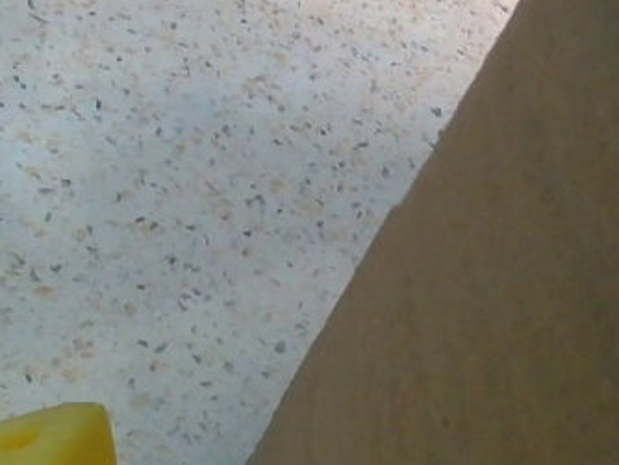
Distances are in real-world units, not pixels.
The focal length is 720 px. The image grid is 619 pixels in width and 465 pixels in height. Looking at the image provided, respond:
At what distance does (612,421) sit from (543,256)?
0.050 feet

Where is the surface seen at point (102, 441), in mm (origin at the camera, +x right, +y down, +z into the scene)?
(-26, 27, 94)

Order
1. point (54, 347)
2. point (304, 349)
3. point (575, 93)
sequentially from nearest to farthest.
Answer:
point (575, 93) < point (54, 347) < point (304, 349)

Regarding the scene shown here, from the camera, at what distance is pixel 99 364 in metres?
0.176

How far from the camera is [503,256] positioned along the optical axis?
0.067 m

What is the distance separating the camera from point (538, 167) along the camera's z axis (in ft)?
0.208

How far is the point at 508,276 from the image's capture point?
66 millimetres

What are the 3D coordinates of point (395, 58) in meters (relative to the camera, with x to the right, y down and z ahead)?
(0.032, -0.064, 0.262)

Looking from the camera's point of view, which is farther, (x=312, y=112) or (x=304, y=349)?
(x=312, y=112)

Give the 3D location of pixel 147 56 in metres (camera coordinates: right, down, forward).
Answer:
(-0.050, -0.054, 0.220)

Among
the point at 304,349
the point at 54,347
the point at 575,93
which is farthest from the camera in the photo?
the point at 304,349

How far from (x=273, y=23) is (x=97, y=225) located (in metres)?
0.100

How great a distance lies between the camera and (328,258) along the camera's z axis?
0.213m

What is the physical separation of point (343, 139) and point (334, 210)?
0.028m

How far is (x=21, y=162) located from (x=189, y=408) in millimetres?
78

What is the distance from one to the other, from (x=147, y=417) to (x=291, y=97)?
0.111 metres

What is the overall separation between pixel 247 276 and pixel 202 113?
54 mm

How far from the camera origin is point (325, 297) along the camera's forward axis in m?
0.207

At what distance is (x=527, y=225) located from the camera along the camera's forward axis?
0.065 meters

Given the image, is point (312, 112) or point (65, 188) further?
point (312, 112)

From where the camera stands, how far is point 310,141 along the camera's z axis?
0.229 m

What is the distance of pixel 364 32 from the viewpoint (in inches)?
10.29
